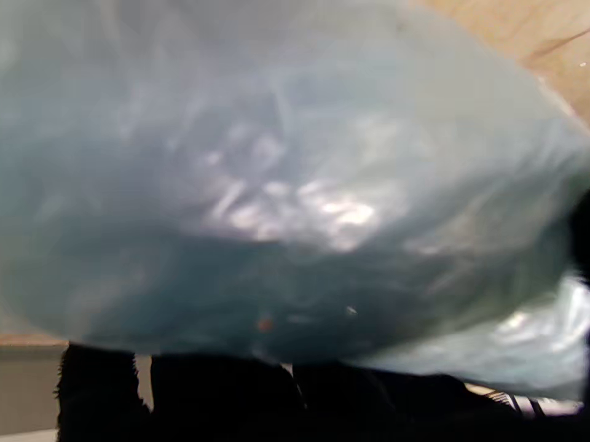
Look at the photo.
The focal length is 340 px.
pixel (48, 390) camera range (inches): 12
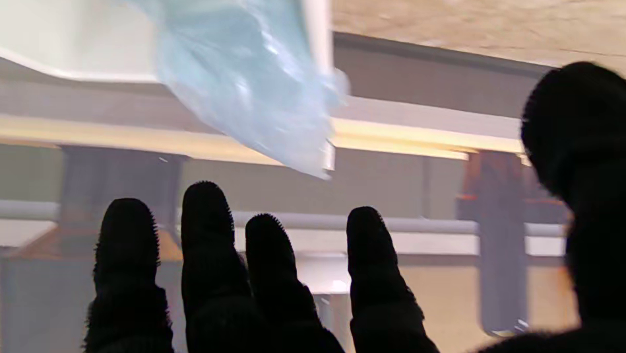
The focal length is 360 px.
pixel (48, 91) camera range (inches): 14
